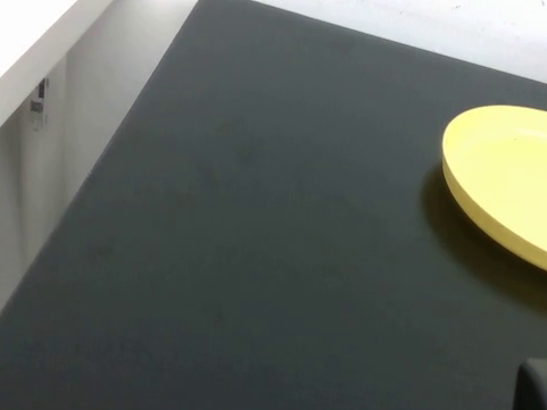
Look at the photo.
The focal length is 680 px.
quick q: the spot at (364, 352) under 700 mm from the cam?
yep
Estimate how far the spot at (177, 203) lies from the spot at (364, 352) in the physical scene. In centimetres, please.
Straight line: 13.7 cm.
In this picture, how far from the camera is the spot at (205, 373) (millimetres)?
305 mm, roughly.
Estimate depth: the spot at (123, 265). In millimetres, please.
It's about 346 mm away.
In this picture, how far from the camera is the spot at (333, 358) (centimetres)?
32.7 cm or so.
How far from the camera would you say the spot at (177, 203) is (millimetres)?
Estimated at 393 mm.
